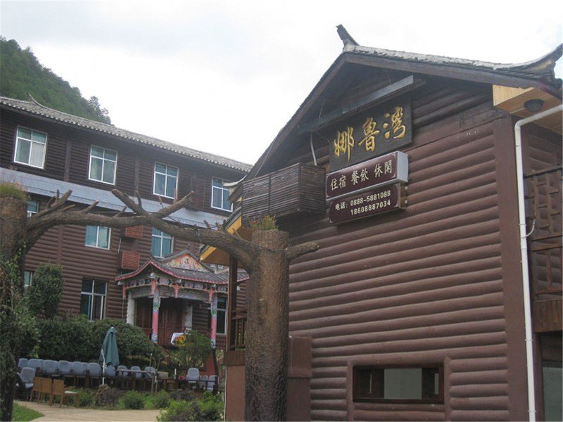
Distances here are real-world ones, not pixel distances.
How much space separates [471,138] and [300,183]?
333 centimetres

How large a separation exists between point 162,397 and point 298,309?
6679 millimetres

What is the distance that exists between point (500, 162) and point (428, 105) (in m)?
1.82

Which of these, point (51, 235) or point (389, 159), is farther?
point (51, 235)

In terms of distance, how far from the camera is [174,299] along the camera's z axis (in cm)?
3195

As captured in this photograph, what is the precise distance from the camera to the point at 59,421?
12953 mm

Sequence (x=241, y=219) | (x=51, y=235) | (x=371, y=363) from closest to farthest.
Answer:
(x=371, y=363)
(x=241, y=219)
(x=51, y=235)

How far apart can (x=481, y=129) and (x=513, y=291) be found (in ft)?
7.77

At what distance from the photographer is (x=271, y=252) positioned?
33.1ft

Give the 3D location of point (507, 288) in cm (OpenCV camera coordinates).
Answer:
(286, 98, 908)

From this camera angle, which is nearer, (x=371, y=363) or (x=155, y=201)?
(x=371, y=363)

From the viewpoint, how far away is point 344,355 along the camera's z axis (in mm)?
11570

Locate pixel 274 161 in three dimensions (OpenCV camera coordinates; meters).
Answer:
(-0.13, -0.96, 13.95)

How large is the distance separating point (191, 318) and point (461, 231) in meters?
23.2

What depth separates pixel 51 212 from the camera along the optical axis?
1084cm

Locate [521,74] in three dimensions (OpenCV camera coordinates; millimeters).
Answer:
(3019, -1724, 9047)

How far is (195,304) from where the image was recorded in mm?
32219

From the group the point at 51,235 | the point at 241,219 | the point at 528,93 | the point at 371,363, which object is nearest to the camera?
the point at 528,93

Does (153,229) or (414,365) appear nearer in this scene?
(414,365)

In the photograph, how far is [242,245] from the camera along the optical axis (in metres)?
10.1

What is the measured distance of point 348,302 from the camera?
1172cm

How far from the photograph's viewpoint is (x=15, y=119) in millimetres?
28328

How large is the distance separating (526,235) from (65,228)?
76.9 feet
